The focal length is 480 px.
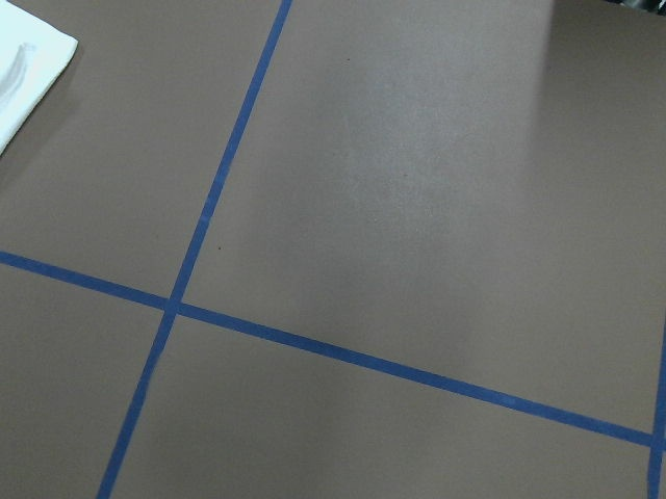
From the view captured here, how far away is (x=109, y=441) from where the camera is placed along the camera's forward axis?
36.8 centimetres

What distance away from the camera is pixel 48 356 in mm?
382

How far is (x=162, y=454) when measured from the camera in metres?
0.366

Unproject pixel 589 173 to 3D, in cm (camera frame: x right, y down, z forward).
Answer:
(22.9, -6.7, 43.1)

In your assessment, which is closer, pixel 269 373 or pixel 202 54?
pixel 269 373

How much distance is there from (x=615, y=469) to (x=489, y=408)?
0.105 meters

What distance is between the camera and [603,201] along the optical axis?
1.393 feet

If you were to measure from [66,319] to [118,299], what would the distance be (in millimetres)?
43

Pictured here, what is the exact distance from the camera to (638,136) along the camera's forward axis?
441 mm

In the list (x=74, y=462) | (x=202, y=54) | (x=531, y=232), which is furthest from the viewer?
(x=202, y=54)

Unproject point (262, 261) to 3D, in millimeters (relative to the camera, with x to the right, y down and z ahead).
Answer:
(-60, 11, 405)

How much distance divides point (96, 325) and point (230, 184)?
0.160 m

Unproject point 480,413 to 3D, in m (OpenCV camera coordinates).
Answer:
(0.115, 0.130, 0.378)

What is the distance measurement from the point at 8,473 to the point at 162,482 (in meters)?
0.117

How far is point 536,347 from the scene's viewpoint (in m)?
0.392

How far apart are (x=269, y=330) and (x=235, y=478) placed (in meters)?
0.113

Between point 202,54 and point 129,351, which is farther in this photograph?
point 202,54

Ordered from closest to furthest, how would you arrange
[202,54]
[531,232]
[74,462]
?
[74,462], [531,232], [202,54]

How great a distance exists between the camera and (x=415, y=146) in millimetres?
435

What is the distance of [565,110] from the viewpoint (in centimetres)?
44.6

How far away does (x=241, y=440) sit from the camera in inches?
14.55

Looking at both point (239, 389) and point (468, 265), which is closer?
point (239, 389)

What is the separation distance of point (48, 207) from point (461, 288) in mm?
359
